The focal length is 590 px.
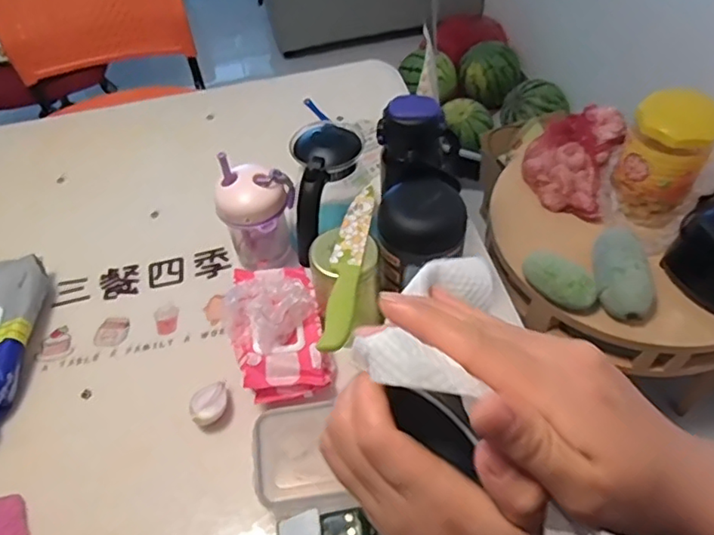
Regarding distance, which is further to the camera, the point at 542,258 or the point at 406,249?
the point at 542,258

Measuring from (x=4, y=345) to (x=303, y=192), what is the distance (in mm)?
428

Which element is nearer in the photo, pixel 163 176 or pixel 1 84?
pixel 163 176

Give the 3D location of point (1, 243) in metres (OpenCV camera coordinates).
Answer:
(-0.581, -0.040, 0.955)

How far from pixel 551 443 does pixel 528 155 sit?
118.7cm

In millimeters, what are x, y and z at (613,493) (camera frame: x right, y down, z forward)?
(94, 83, 218)

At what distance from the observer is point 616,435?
22.0 centimetres

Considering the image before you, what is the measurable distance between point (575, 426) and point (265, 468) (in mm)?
468

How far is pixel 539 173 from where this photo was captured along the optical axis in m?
1.304

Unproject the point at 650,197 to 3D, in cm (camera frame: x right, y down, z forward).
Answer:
(59.0, -14.1, 119.9)

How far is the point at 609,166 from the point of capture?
52.60 inches

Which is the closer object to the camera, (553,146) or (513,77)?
(553,146)

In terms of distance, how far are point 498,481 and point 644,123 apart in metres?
1.051

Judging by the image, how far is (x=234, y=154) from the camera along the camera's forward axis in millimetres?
1046

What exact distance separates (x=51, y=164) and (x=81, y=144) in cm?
6.5

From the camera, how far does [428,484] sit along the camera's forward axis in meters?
0.239

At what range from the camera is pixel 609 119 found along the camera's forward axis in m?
1.363

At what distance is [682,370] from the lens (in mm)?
1151

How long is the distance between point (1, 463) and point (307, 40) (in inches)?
84.89

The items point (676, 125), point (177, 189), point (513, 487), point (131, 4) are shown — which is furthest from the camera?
point (131, 4)

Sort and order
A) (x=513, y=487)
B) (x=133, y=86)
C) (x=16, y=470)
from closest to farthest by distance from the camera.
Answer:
1. (x=513, y=487)
2. (x=16, y=470)
3. (x=133, y=86)

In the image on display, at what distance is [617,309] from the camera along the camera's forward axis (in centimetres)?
107.9

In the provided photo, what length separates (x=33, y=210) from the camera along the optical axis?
0.995 meters
